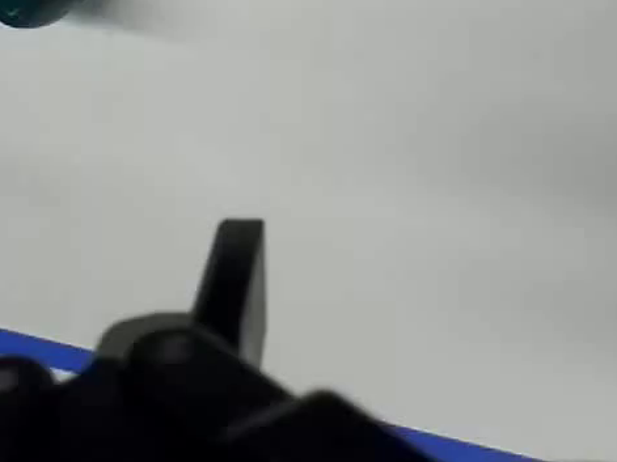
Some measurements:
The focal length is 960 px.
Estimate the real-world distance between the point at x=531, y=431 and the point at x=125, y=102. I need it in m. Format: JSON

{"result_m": 0.327}

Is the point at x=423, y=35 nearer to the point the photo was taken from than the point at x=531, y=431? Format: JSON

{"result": true}

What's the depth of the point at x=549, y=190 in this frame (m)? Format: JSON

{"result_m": 0.536}

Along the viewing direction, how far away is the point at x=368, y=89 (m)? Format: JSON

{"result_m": 0.536}

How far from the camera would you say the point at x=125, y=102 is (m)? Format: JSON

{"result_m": 0.584}

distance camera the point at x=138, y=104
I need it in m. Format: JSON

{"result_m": 0.582}

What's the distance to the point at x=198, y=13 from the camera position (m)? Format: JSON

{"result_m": 0.542}

